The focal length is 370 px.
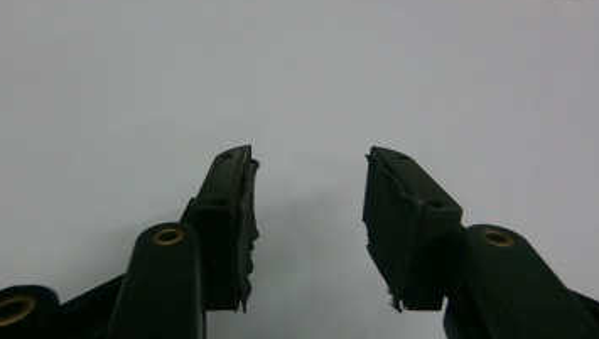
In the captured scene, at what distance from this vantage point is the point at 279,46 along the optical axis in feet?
0.753

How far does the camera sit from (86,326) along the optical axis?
0.062 meters

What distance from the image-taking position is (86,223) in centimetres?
14.4

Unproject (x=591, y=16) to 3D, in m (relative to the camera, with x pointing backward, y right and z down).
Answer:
(-0.314, 0.240, -0.127)

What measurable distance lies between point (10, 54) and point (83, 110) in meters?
0.062

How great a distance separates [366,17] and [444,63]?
0.208 ft

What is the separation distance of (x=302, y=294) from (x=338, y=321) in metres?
0.016

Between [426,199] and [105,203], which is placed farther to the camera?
[105,203]

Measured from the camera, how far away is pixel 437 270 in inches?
3.15

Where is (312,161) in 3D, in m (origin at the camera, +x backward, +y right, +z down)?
(-0.181, 0.006, -0.004)

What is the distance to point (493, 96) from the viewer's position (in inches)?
9.15

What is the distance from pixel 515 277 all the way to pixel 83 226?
0.147 metres

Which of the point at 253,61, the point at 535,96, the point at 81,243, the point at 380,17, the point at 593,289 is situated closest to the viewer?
the point at 81,243

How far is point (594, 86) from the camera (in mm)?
256

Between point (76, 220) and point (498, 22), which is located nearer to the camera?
point (76, 220)

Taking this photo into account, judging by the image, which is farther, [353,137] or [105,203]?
[353,137]

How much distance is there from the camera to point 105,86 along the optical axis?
18.7 cm

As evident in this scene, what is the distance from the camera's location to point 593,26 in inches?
12.00

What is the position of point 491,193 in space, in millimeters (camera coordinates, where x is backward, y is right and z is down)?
(-188, 95, 12)

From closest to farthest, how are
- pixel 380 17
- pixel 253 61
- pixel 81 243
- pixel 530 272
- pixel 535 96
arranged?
pixel 530 272, pixel 81 243, pixel 253 61, pixel 535 96, pixel 380 17

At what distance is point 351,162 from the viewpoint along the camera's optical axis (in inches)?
7.27

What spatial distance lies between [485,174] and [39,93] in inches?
9.16

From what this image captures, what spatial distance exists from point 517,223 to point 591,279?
0.116 feet
